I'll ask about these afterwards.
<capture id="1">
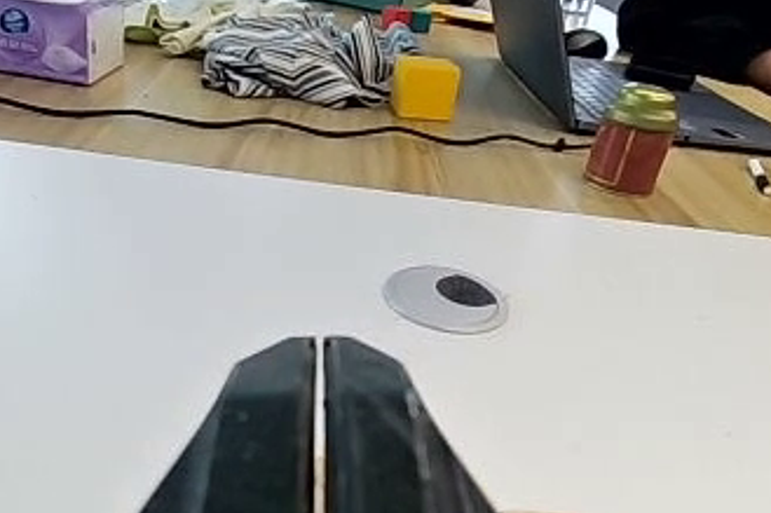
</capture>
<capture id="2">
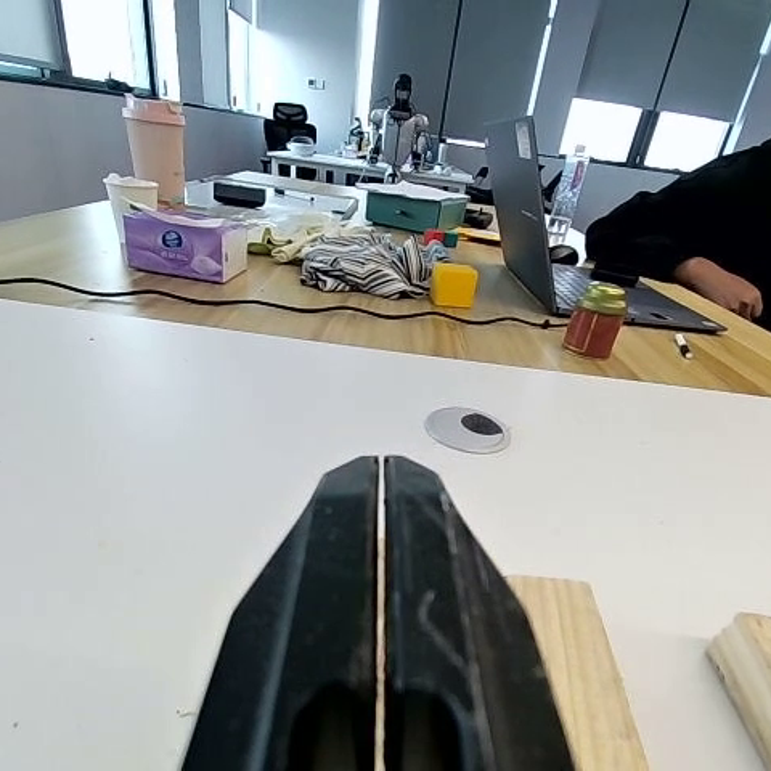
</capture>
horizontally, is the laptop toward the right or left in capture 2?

right

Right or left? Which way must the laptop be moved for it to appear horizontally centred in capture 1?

left

